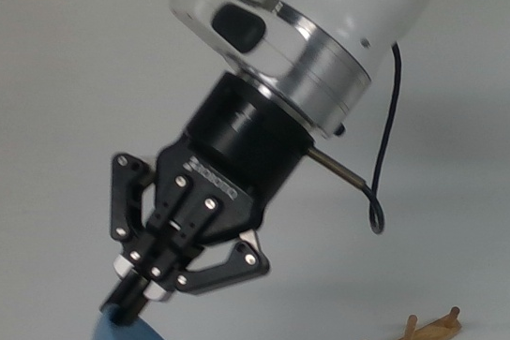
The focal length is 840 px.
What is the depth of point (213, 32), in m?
0.516
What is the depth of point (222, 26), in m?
0.494
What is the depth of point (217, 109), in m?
0.527
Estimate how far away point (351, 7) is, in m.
0.520
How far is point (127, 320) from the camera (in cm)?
54.5
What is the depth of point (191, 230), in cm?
53.6
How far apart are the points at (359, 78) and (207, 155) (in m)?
0.111
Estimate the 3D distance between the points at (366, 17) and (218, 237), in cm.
16.8
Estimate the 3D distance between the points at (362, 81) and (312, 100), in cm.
4.0
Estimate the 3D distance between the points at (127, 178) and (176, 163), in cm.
3.4
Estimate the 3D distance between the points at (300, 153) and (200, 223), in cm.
8.0
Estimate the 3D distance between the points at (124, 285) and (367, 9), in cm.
23.5
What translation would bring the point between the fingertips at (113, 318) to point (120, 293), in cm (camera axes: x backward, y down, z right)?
0.8, -1.7, 0.7
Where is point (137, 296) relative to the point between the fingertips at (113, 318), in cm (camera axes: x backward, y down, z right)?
1.0, -1.5, 1.8
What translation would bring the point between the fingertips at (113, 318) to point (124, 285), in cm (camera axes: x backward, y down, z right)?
1.0, -2.3, 0.9
